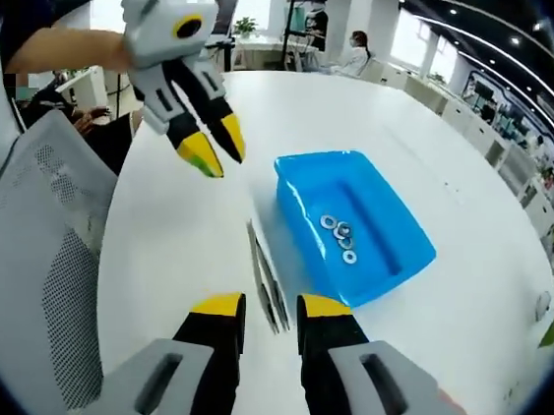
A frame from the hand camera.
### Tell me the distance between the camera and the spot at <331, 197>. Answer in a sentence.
It's roughly 10.4 inches from the lens.

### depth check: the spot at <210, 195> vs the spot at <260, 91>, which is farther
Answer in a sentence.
The spot at <260, 91> is farther.

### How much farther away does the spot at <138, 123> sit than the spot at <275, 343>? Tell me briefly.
Something like 23.6 inches.

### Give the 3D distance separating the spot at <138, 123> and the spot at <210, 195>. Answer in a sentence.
I'd say 32.9 inches.

